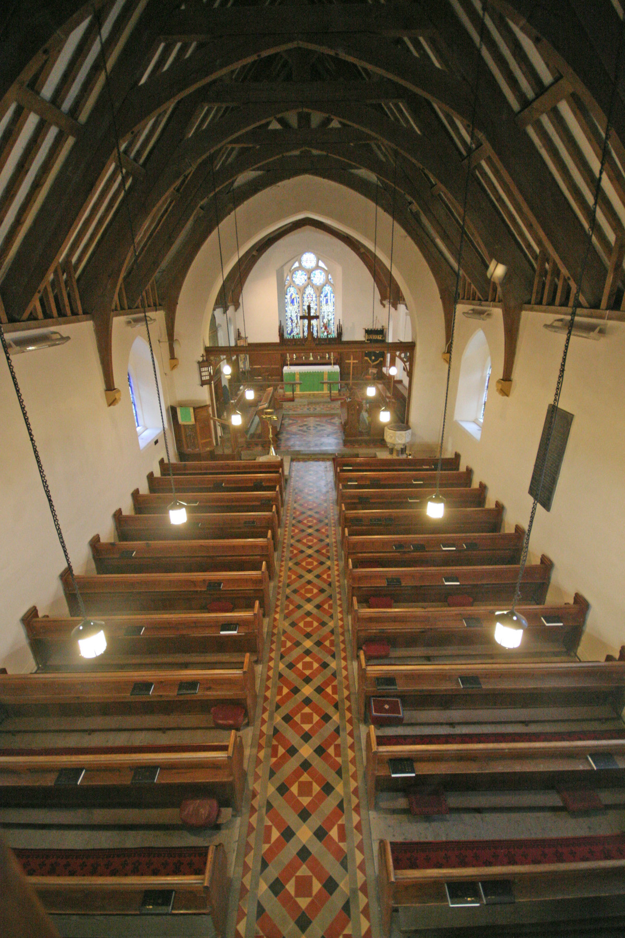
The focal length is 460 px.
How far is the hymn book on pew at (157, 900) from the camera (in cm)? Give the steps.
Endpoints: (141, 901), (173, 901)
Physical size ≈ 26.1 cm
Apparent size = 173 − 141 = 32 px
Distance = focal length × physical size ÷ apparent size = 460 × 26.1 ÷ 32 = 375.2 cm
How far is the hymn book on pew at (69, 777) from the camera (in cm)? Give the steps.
Endpoints: (54, 785), (84, 768)
Physical size ≈ 34.4 cm
Apparent size = √((84 − 54)² + (785 − 768)²) = 34 px
Distance = focal length × physical size ÷ apparent size = 460 × 34.4 ÷ 34 = 465.4 cm
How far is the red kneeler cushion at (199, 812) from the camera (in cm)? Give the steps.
Endpoints: (179, 812), (218, 812)
Physical size ≈ 39.2 cm
Apparent size = 218 − 179 = 39 px
Distance = focal length × physical size ÷ apparent size = 460 × 39.2 ÷ 39 = 462.4 cm
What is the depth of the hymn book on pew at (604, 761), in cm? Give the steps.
Endpoints: (587, 756), (618, 767)
Physical size ≈ 34.6 cm
Apparent size = √((618 − 587)² + (767 − 756)²) = 33 px
Distance = focal length × physical size ÷ apparent size = 460 × 34.6 ÷ 33 = 482.3 cm
